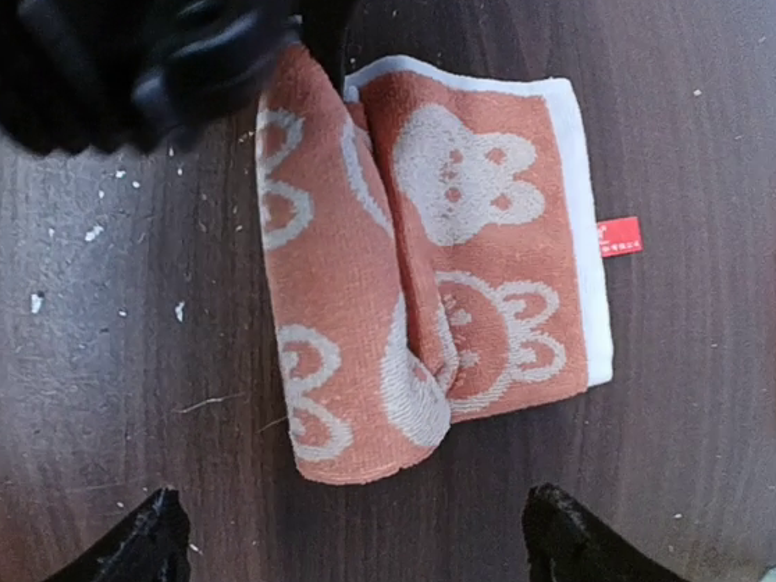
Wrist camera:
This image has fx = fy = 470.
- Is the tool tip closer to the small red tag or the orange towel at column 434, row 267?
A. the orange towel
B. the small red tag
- A.
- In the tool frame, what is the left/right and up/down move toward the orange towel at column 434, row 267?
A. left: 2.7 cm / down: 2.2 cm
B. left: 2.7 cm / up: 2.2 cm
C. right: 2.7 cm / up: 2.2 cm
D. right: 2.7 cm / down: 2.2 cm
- C.
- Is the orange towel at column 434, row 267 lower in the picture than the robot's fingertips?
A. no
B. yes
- A.
